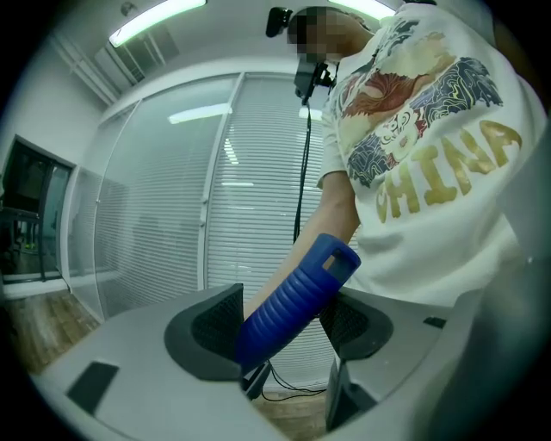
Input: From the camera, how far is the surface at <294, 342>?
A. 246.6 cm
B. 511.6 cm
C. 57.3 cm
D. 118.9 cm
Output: C
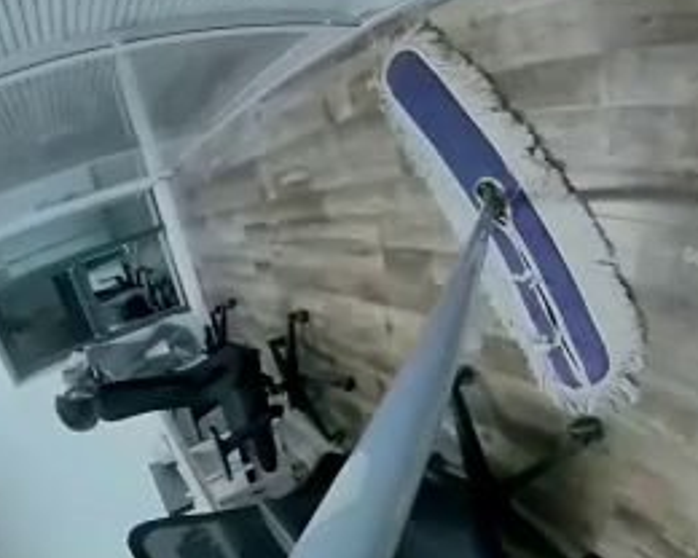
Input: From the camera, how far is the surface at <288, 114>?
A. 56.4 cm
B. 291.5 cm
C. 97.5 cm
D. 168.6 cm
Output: D
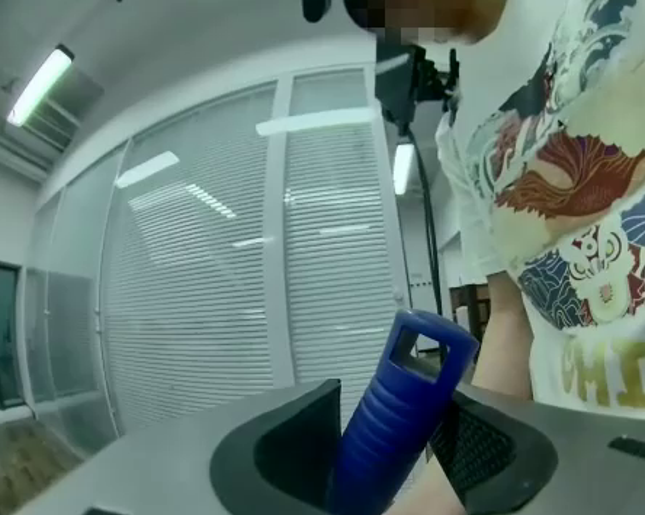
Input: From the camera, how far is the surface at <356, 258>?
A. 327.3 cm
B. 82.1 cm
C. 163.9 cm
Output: B
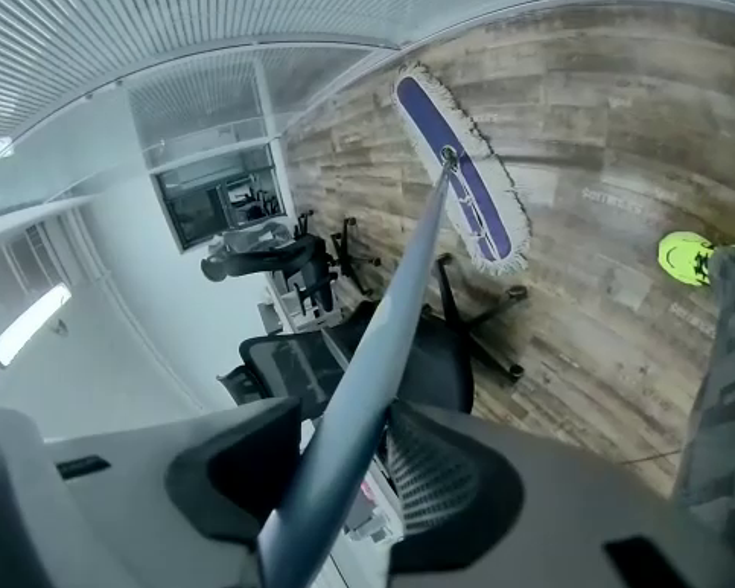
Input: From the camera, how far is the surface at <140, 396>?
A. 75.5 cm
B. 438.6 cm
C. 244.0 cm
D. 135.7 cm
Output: C
